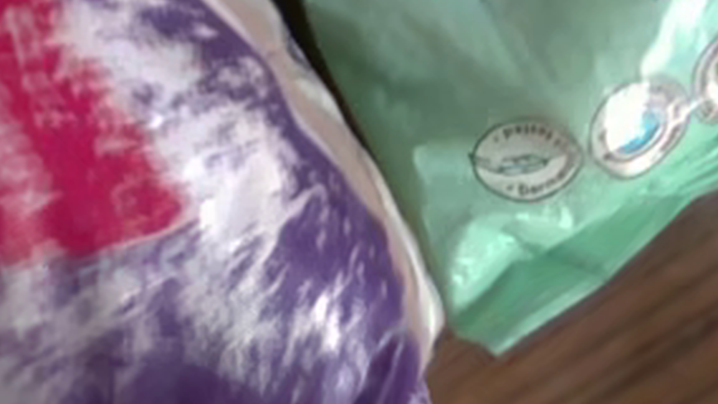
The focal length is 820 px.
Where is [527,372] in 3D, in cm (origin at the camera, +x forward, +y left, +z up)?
(16.7, -3.1, -3.3)

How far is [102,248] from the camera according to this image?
0.09 meters

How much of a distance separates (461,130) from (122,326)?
0.181ft

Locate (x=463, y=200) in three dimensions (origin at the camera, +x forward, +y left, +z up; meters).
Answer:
(0.120, -0.014, 0.000)

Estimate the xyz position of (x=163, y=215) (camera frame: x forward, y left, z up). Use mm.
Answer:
(88, 21, -2)

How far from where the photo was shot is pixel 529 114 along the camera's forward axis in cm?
11.6

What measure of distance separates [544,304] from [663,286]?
4.9 cm

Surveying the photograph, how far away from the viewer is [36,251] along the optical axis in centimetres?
8.5

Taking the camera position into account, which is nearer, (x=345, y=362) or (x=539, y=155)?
(x=345, y=362)

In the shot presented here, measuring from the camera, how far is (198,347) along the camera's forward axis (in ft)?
0.29

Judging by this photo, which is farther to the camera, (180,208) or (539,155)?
(539,155)

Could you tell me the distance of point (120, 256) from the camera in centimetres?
8.7

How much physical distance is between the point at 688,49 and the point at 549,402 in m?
0.08

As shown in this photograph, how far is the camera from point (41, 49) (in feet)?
0.28

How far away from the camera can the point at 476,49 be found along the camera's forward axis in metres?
0.11

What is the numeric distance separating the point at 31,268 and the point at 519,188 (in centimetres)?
6.7

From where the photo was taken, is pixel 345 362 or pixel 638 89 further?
pixel 638 89

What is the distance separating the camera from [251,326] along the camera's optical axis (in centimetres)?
9.0

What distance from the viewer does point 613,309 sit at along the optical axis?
6.58 inches

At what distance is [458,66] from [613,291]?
0.07 metres

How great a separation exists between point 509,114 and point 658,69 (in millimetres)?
20
